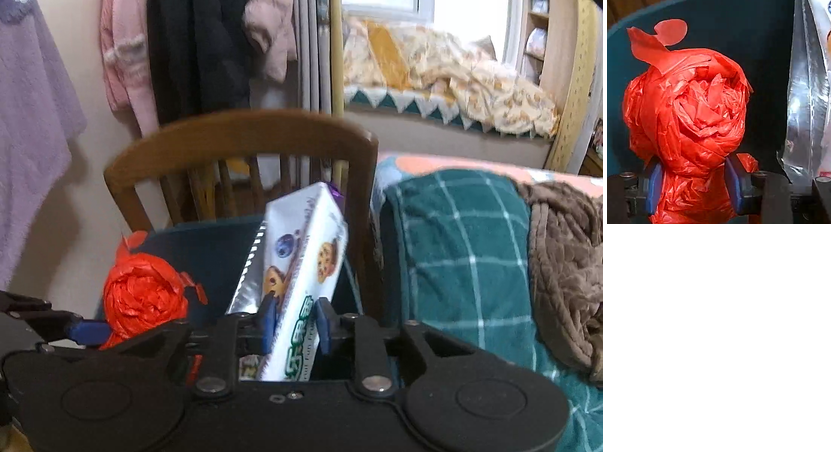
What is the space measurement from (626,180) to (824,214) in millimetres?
71

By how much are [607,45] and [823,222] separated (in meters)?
0.188

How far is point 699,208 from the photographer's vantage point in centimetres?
13.2

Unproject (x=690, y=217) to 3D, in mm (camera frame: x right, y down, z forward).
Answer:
(-13, 52, 133)

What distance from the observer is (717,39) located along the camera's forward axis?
0.872ft

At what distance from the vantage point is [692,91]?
0.420 ft

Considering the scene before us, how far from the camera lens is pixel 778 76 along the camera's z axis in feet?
1.084

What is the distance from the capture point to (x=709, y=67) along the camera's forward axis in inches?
5.29

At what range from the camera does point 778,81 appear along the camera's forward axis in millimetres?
336

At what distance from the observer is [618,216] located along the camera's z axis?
0.236 ft

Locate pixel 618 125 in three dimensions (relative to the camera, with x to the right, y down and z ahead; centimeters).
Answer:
(-7.4, 1.1, 20.1)

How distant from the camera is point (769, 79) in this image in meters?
0.335

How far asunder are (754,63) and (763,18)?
2.39 inches

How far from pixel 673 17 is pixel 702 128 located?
5.26 inches

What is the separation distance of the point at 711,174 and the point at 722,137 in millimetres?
19

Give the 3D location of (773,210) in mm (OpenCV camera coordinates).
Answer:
(16, 29, 79)

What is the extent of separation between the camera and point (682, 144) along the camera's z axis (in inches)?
4.86
